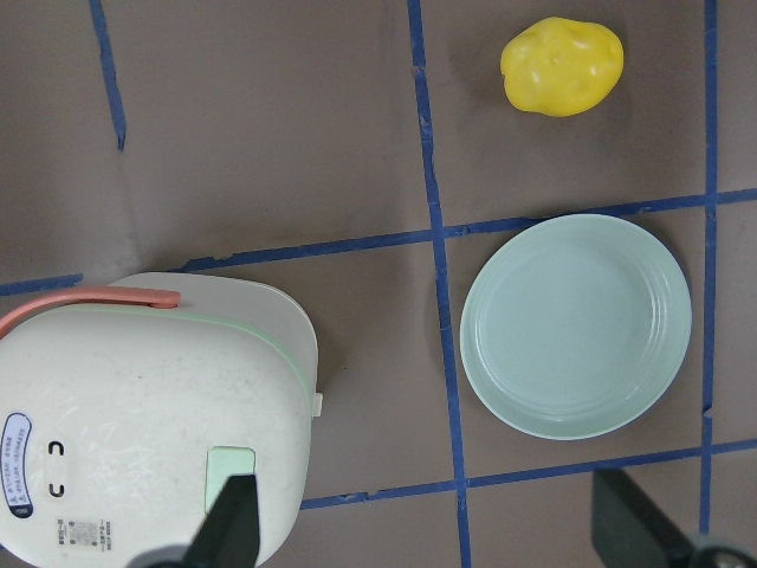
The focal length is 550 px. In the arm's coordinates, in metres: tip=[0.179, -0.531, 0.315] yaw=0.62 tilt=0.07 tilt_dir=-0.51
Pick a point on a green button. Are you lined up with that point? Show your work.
Green button: pixel (227, 462)
Where the gripper would land: (384, 293)
Error right in the picture: about -0.093 m
Error up in the picture: about -0.060 m
Picture right, in the arm's axes = (cos(yaw), sin(yaw)) = (cos(0.62), sin(0.62)) = (0.814, 0.581)
Picture up, in the arm's axes = (-sin(yaw), cos(yaw)) = (-0.581, 0.814)
Move = error right * picture right + error up * picture up = -0.093 * (0.814, 0.581) + (-0.060) * (-0.581, 0.814) = (-0.041, -0.103) m
New position = tip + move = (0.179, -0.531) + (-0.041, -0.103) = (0.138, -0.634) m
Distance to move = sqrt((-0.041)^2 + (-0.103)^2) = 0.111 m
Lined up (within 0.02 m)? 0.111 >= 0.02, so no
